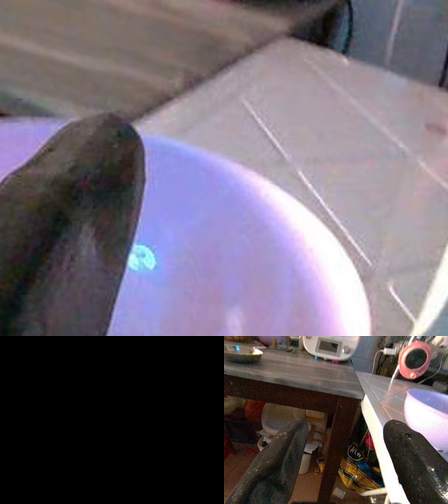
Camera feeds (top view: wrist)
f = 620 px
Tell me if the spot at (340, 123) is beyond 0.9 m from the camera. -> no
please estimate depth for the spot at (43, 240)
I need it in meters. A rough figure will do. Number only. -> 0.07
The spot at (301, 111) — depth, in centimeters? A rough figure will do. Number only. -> 49
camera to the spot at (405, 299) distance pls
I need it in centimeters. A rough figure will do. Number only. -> 28
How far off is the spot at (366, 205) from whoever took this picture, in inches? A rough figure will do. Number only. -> 14
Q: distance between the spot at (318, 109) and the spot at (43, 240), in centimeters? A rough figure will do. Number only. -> 45
